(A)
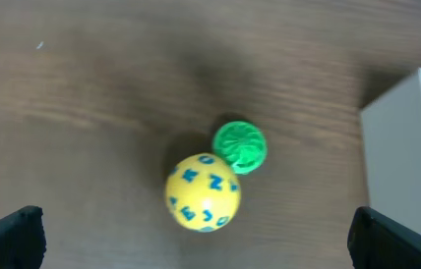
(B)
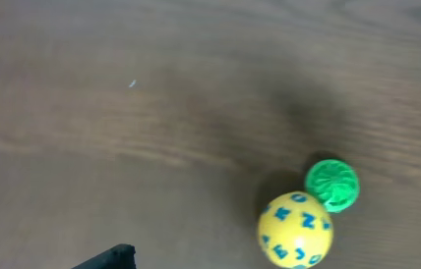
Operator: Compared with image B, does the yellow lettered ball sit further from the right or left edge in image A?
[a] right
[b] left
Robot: a
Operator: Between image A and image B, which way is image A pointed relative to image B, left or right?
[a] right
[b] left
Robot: a
